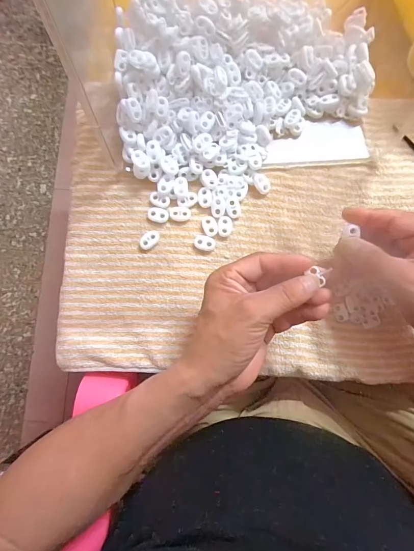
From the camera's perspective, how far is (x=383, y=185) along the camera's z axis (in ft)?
1.184

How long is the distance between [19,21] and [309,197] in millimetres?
1100

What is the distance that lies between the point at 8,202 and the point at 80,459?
847 mm

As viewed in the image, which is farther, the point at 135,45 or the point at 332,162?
the point at 332,162

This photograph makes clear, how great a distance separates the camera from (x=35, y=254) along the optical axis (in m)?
0.868

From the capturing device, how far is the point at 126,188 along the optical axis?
360 mm

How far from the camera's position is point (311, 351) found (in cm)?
33.5

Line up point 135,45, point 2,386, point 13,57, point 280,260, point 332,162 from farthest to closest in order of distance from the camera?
1. point 13,57
2. point 2,386
3. point 332,162
4. point 135,45
5. point 280,260

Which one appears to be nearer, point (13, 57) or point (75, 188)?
point (75, 188)

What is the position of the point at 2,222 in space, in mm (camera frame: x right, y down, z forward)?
(-562, -146, 890)

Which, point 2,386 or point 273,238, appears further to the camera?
point 2,386

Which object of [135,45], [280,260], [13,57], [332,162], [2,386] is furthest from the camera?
[13,57]

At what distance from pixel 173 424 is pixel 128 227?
0.672 ft

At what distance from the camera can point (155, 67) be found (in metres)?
0.320

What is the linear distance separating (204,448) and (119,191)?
0.996ft

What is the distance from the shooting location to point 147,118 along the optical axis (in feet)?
1.102

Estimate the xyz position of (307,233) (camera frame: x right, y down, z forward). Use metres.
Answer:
(0.110, -0.046, 0.354)

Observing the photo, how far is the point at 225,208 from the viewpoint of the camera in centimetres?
35.0

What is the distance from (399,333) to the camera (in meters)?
0.336

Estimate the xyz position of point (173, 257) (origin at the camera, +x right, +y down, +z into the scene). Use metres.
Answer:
(-0.037, -0.020, 0.349)

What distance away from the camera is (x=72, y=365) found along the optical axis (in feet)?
1.095

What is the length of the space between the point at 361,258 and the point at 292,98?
0.200 metres

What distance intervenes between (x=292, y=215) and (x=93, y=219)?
21.9 cm
